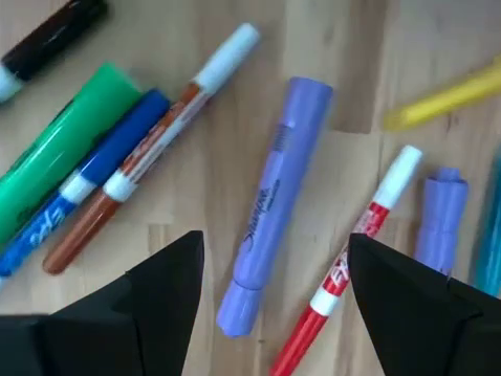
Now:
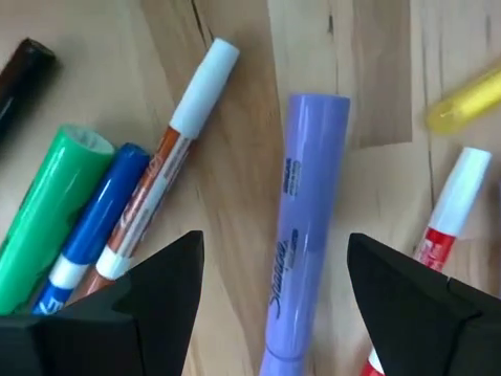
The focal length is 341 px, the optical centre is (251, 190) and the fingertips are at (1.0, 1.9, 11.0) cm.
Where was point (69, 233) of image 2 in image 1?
[87, 154]
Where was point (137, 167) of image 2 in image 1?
[159, 108]
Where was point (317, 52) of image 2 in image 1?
[316, 51]
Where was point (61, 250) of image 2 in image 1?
[75, 167]
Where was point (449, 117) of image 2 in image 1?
[399, 121]
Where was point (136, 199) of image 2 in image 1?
[154, 135]
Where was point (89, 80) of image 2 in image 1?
[133, 32]
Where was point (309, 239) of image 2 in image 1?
[286, 189]
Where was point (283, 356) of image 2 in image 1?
[245, 286]
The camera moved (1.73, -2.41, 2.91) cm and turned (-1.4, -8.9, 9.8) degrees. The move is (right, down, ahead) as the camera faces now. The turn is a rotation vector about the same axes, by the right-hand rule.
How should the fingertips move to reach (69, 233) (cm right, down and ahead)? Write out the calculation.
In image 1: (87, 154)
Lens distortion: small
Without the rotation = (87, 154) rotated by (1.4, 8.9, -9.8) degrees = (144, 170)
Disparity in x = 144 − 69 = 75 px
Pixels from centre = 144 − 251 = -107 px
Depth = (focal length × move right − pixels from centre × move ahead) / disparity = (341 × 1.73 − (-107) × 2.91) / 75 = (589.93 − (-311.37)) / 75 = 901.3 / 75 = 12.0 cm
Right of the camera = (x − centre x) × depth / focal length = (69 − 251) × 12.0 / 341 = -6.4 cm
Down from the camera = (y − centre y) × depth / focal length = (233 − 190) × 12.0 / 341 = 1.5 cm
Offset = (right, down, depth) − fingertips = (-6.4, 1.5, 12.0) − (1.0, 1.9, 11.0) = (-7.4, -0.4, 1.0) cm
Would the fingertips close on that exact spot? no
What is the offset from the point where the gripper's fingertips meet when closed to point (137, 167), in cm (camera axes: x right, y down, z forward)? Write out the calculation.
In image 1: (159, 108)
Lens distortion: small
Without the rotation = (159, 108) rotated by (1.4, 8.9, -9.8) degrees = (201, 114)
Disparity in x = 201 − 137 = 64 px
Pixels from centre = 201 − 251 = -50 px
Depth = (focal length × move right − pixels from centre × move ahead) / disparity = (341 × 1.73 − (-50) × 2.91) / 64 = (589.93 − (-145.5)) / 64 = 735.43 / 64 = 11.5 cm
Right of the camera = (x − centre x) × depth / focal length = (137 − 251) × 11.5 / 341 = -3.8 cm
Down from the camera = (y − centre y) × depth / focal length = (167 − 190) × 11.5 / 341 = -0.8 cm
Offset = (right, down, depth) − fingertips = (-3.8, -0.8, 11.5) − (1.0, 1.9, 11.0) = (-4.8, -2.7, 0.5) cm
Would the fingertips close on that exact spot? no
